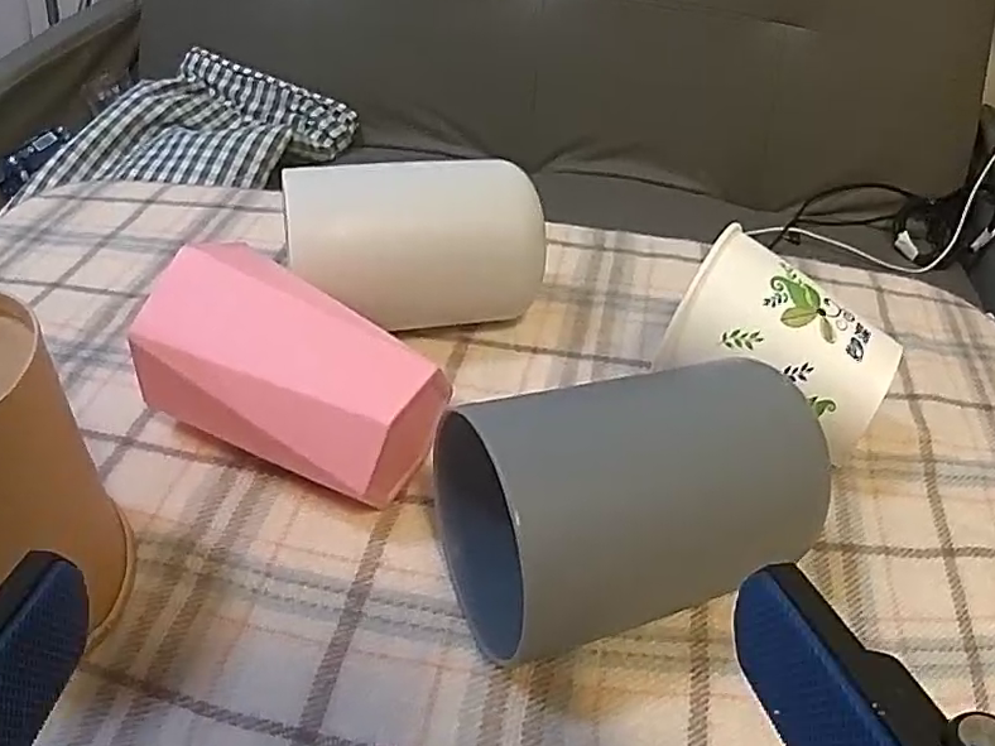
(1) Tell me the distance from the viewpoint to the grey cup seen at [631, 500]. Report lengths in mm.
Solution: 178 millimetres.
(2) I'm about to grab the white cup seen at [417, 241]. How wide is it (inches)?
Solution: 2.6 inches.
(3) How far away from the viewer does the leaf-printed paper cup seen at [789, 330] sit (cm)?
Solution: 24.8 centimetres.
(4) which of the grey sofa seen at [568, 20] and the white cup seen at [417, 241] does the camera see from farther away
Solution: The grey sofa.
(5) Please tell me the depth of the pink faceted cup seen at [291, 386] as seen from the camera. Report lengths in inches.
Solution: 9.2 inches.
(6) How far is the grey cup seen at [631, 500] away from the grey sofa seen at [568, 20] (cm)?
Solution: 82.7 centimetres.
